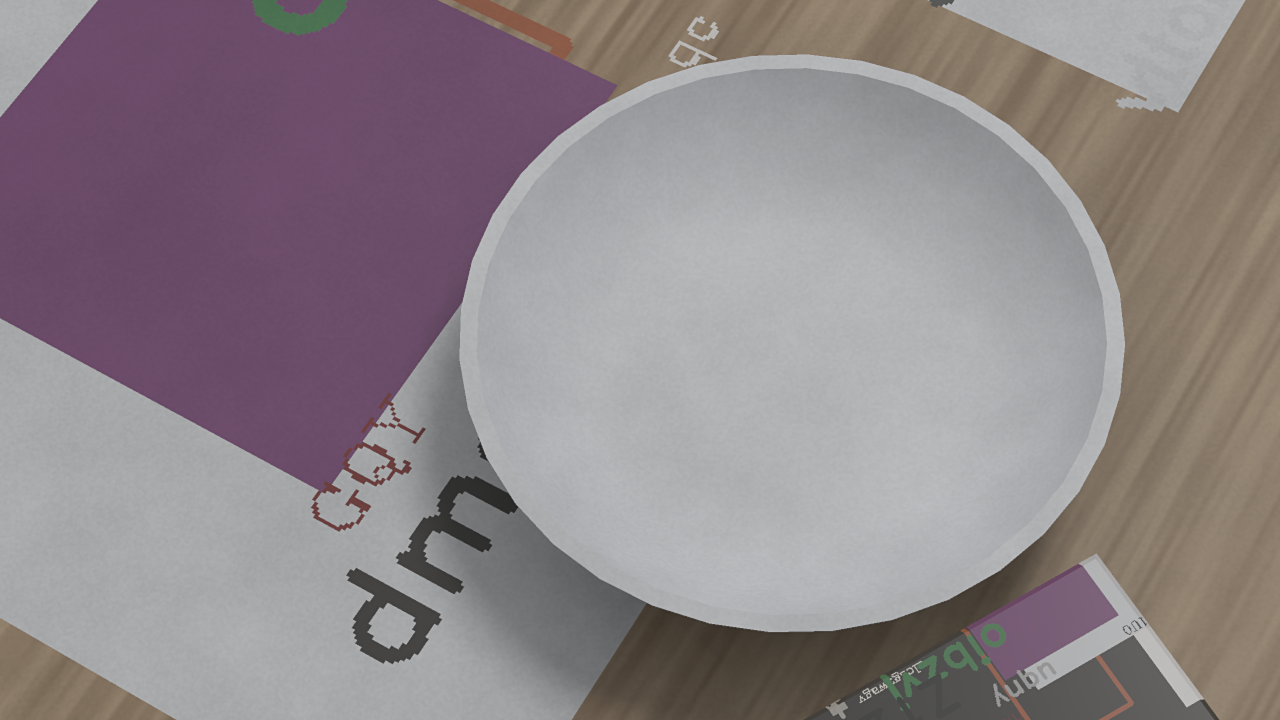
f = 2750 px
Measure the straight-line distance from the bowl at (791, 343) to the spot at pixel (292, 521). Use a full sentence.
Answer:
The actual distance between the bowl at (791, 343) and the spot at pixel (292, 521) is close to 9.3 cm.
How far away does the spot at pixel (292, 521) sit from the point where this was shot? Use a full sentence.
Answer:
The range from the camera to the spot at pixel (292, 521) is 47.8 cm.
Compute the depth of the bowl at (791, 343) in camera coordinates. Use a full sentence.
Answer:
The image puts the bowl at (791, 343) at a depth of 48.6 cm.
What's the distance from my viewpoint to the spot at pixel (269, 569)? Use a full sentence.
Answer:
Relative to the camera, the spot at pixel (269, 569) sits at a depth of 47.3 cm.
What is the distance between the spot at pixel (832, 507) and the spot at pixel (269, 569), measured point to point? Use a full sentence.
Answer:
The spot at pixel (832, 507) and the spot at pixel (269, 569) sit about 9.7 cm from each other.
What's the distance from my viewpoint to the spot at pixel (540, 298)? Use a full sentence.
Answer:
By my estimate, the spot at pixel (540, 298) is 48.4 cm from the camera.
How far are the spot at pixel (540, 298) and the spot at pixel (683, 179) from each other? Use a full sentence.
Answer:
The estimated distance from the spot at pixel (683, 179) to the spot at pixel (540, 298) is 3.6 cm.
